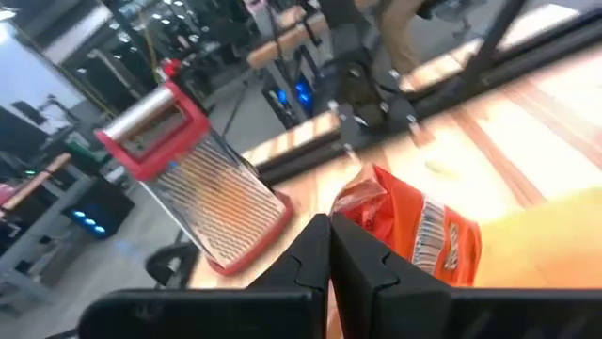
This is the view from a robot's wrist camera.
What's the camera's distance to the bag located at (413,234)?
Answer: 11.5cm
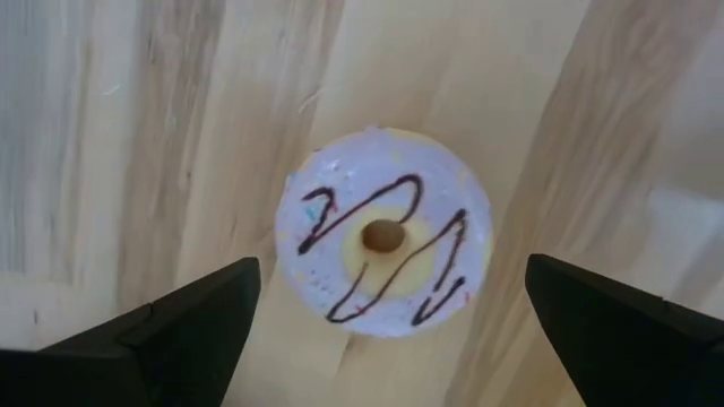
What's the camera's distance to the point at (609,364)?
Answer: 7.6cm
